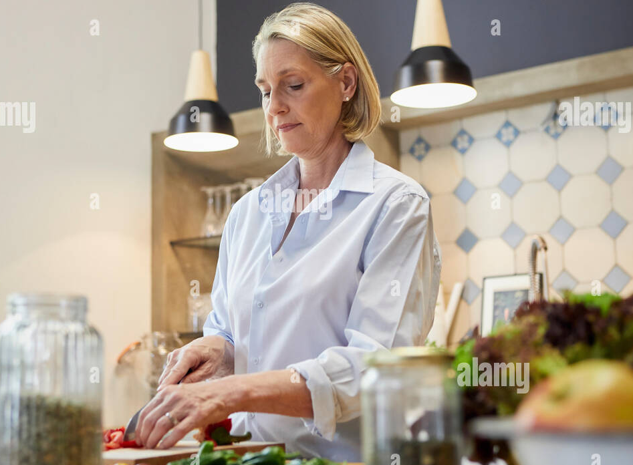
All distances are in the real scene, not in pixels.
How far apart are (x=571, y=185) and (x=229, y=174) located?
1.62 metres

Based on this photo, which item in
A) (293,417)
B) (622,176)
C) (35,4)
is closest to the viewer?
(293,417)

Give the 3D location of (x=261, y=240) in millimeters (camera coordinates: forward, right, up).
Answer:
(1712, -110, -15)

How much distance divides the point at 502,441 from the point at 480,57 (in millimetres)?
2778

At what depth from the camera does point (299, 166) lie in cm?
187

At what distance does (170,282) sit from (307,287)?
7.88 feet

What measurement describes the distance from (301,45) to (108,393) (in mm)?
2291

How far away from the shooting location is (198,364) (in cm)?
161

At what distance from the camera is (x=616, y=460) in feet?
1.95

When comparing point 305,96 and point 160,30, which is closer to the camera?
point 305,96

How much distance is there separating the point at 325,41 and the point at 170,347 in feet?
7.07

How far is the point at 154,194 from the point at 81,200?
1.19 feet

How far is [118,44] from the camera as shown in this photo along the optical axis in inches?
153

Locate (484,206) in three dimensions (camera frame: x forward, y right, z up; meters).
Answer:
(3.26, 0.64, 0.10)

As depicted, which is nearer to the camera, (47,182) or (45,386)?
(45,386)

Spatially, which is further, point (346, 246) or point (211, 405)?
point (346, 246)

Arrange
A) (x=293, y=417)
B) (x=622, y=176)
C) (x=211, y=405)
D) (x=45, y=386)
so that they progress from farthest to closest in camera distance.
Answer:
(x=622, y=176) > (x=293, y=417) > (x=211, y=405) > (x=45, y=386)

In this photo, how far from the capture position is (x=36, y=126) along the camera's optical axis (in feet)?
11.4

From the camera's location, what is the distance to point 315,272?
5.02ft

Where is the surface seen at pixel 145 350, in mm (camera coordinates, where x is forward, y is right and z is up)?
(3569, -717, -494)

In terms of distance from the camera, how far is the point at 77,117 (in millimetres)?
3660

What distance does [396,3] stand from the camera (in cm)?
368

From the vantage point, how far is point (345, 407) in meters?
1.22
